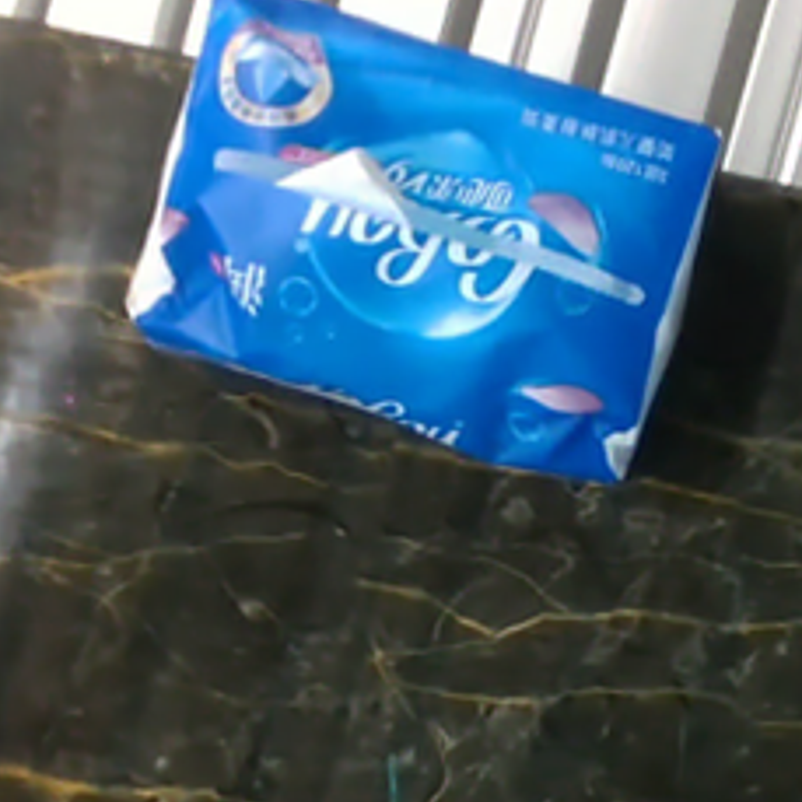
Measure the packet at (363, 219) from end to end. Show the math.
Real size ≈ 13.7 cm
Endpoints: (169, 158), (676, 319)
Apparent size = √((676 − 169)² + (319 − 158)²) = 532 px
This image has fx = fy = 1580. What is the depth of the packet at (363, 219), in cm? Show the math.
Depth = focal length × real size / apparent size = 1580 × 13.7 / 532 = 40.7 cm
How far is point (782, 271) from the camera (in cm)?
45.5
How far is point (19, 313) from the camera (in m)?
0.455
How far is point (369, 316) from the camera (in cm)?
40.6
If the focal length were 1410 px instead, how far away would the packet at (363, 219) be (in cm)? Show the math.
Depth = focal length × real size / apparent size = 1410 × 13.7 / 532 = 36.3 cm
